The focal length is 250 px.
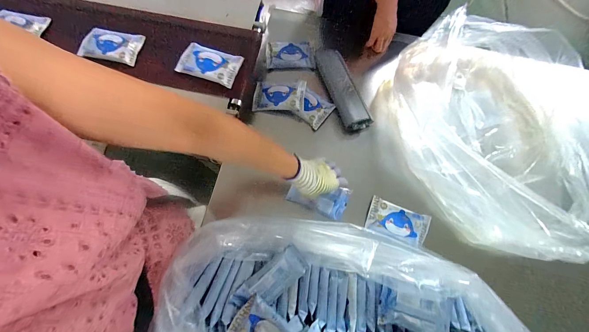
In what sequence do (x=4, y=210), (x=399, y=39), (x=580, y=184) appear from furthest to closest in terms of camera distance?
(x=399, y=39) → (x=580, y=184) → (x=4, y=210)

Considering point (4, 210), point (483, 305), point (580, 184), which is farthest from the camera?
point (580, 184)

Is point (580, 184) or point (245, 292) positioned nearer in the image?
point (245, 292)

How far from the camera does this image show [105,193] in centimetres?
25.7

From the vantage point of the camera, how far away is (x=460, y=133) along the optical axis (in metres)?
0.662

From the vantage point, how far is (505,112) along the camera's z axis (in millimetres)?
682

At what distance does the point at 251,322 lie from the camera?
41.4cm

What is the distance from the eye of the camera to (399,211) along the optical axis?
1.962 ft

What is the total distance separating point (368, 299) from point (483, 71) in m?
0.682

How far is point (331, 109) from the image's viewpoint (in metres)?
0.676

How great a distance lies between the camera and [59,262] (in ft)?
0.641

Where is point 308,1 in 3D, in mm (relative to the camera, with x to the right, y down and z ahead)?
(56, -642, 985)

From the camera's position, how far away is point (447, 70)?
2.301ft

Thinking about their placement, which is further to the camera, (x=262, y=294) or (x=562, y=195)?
(x=562, y=195)

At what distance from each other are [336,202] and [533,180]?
19.34 inches

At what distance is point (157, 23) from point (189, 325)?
2.267ft

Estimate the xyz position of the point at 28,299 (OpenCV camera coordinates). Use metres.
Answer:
(-0.176, 0.089, 0.167)

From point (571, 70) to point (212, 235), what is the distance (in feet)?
3.714

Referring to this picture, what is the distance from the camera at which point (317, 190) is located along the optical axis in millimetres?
508

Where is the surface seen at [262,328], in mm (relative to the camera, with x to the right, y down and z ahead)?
(-51, 257, 401)

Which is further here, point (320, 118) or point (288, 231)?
point (320, 118)

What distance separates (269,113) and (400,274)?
494 millimetres

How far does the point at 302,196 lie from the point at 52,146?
461 millimetres
